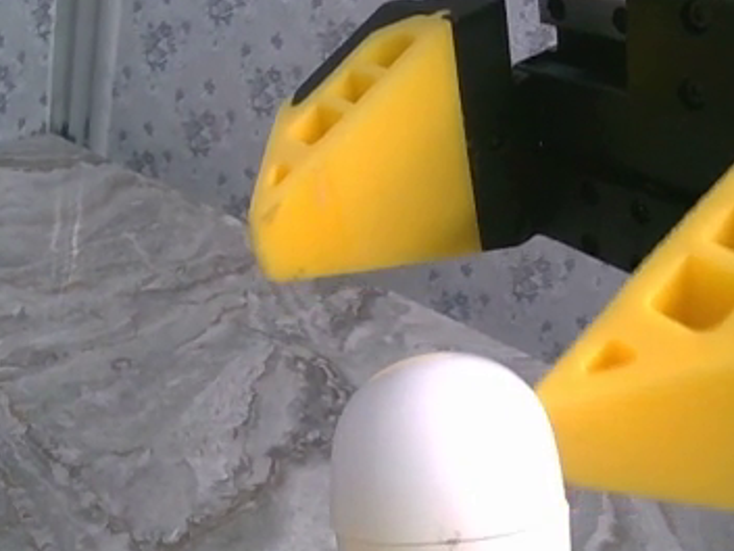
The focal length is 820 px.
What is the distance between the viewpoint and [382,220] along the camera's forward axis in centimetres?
17.6

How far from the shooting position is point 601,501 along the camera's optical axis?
0.54 m

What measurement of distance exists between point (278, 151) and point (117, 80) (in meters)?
0.73

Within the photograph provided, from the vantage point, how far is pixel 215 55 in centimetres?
79.8

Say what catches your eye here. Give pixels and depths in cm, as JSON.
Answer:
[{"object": "closed white case", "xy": [449, 533], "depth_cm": 6.5}]

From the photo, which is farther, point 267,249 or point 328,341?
point 328,341

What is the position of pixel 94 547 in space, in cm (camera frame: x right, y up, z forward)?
(-13.6, -13.6, 41.3)

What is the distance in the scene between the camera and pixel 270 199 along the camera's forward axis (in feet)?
0.55

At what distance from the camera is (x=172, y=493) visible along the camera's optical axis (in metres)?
0.46

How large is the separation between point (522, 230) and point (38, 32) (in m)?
0.72

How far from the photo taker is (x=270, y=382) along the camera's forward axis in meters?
0.56

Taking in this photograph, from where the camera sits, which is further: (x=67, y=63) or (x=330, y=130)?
(x=67, y=63)

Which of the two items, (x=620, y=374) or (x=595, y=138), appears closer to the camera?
(x=620, y=374)

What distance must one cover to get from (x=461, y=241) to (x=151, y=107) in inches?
28.32

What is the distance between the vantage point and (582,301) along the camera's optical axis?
28.78 inches

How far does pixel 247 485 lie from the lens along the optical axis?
476 millimetres

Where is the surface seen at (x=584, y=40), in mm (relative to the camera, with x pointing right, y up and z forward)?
(48, 51, 178)

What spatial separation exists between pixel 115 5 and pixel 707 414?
2.688 feet
